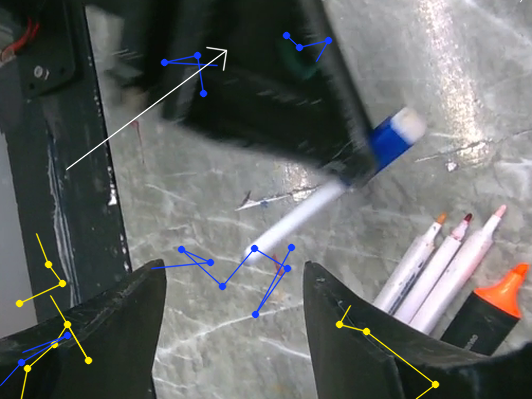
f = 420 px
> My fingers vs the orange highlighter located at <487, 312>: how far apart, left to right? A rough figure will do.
14 cm right
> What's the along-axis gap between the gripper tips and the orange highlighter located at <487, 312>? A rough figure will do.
3 cm
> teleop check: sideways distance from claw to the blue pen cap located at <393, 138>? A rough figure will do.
6 cm right
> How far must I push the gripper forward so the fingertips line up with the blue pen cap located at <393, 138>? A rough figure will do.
4 cm
